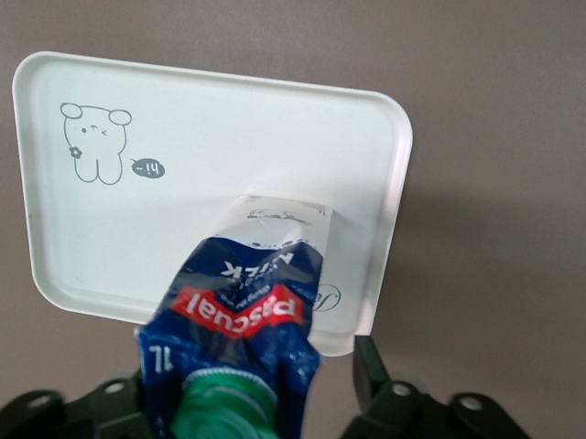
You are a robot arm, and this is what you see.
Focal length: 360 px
Is the point at x=314, y=390 located more distant from the camera compared to the milk carton @ x=240, y=320?
Answer: Yes.
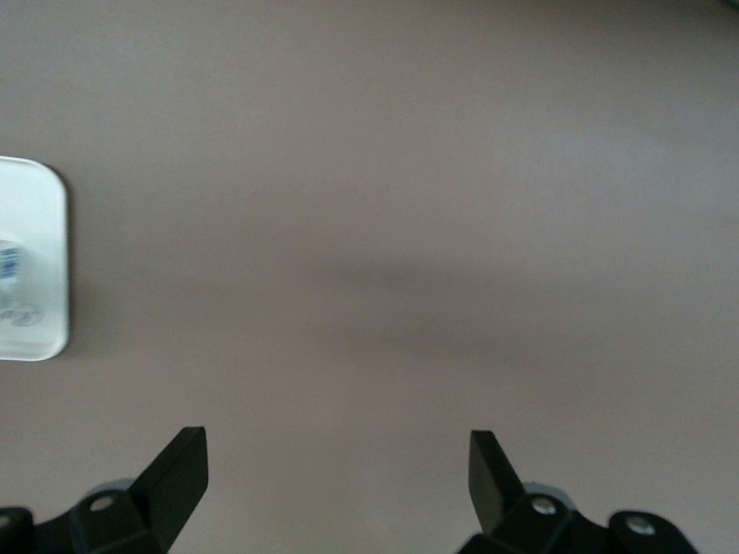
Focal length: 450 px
Is the point at x=155, y=212 located more distant from the camera compared to the point at x=688, y=279?
Answer: No.
